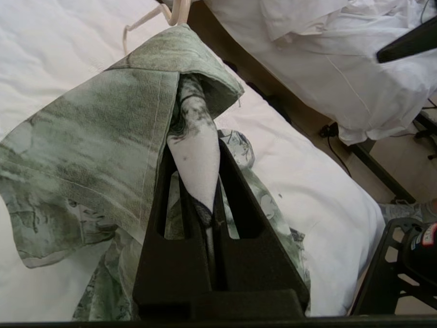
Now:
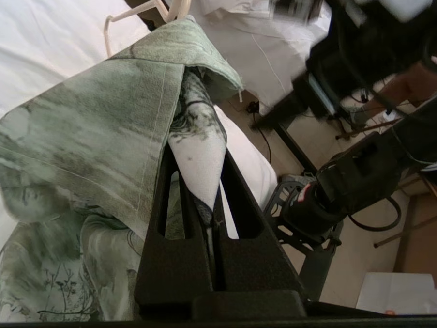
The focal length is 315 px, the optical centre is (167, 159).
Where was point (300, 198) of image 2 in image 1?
[427, 241]
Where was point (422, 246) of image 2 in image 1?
out of view
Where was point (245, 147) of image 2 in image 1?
[342, 180]
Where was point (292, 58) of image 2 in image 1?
[376, 76]
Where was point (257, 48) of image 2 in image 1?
[333, 69]
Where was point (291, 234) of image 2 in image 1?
[416, 284]
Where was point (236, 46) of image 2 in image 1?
[308, 69]
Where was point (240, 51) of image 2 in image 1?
[313, 74]
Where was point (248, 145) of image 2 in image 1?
[345, 178]
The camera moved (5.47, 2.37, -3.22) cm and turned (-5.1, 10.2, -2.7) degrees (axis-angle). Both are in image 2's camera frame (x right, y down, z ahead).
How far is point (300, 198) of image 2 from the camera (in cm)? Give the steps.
In image 1: (427, 241)
Lens distortion: small
With the camera's turn undone = (427, 241) rotated by (5.1, -10.2, 2.7) degrees = (338, 213)
Disparity in x = 338 - 300 = 38 px
Pixels from centre = 338 - 167 = 171 px
Depth = (focal length × move right - pixels from centre × move ahead) / disparity = (315 × 5.47 - 171 × (-3.22)) / 38 = (1723.05 - (-550.62)) / 38 = 2273.67 / 38 = 59.8 cm
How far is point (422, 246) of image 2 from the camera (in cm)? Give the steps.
In image 1: out of view, so can't triangulate
Estimated depth ≈ 160.4 cm
